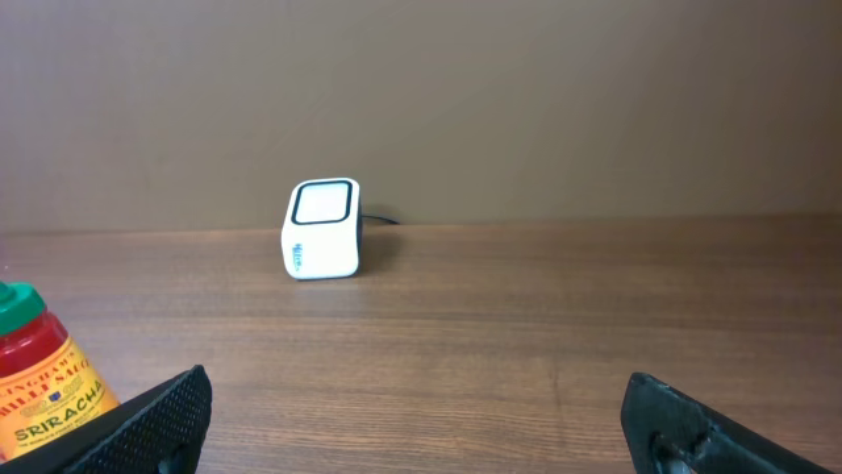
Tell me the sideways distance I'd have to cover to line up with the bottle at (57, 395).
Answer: left: 193 millimeters
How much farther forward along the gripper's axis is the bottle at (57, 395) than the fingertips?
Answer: 97 millimeters
